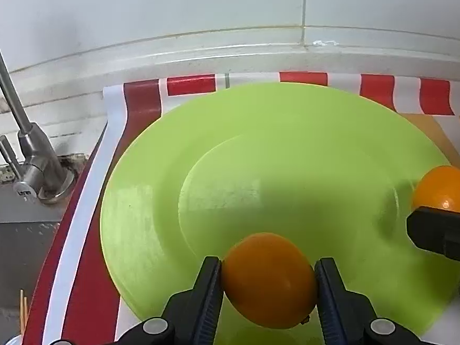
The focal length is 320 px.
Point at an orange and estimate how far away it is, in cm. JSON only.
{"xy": [267, 278], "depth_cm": 10.3}
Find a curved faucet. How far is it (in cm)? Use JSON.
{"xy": [42, 179], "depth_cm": 19.7}
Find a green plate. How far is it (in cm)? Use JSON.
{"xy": [320, 167], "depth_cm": 21.3}
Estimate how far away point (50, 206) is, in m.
0.218
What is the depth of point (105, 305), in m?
0.149
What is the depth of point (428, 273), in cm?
14.6
